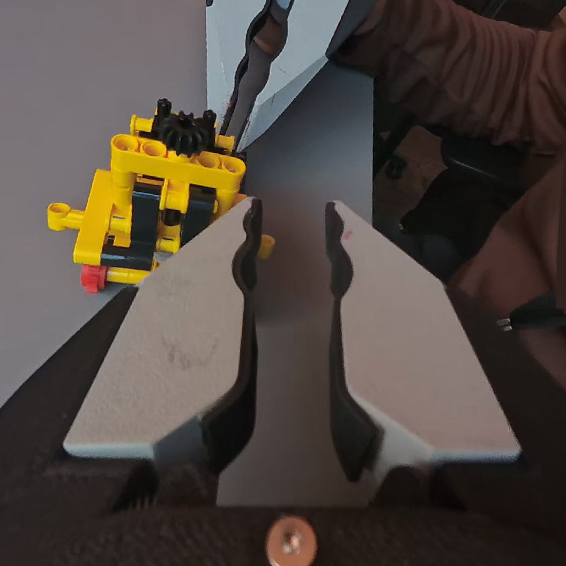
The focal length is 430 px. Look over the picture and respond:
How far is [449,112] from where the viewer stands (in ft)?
1.179

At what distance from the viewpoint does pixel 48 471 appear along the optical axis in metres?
0.065

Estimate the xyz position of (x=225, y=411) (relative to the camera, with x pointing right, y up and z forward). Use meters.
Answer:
(-0.009, -0.020, 0.072)

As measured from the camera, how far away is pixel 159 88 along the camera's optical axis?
0.242 meters

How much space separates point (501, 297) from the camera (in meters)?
0.304

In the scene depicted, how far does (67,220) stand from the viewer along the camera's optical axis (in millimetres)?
156

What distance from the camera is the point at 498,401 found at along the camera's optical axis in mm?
72

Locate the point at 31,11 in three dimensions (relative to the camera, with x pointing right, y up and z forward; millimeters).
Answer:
(-142, 156, 235)

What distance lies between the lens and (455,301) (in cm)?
9.1

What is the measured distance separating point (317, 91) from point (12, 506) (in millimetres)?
299

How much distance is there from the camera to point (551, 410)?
70 millimetres

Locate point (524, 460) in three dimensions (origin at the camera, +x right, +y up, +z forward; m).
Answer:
(0.035, -0.025, 0.064)

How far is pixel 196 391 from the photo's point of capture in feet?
0.244
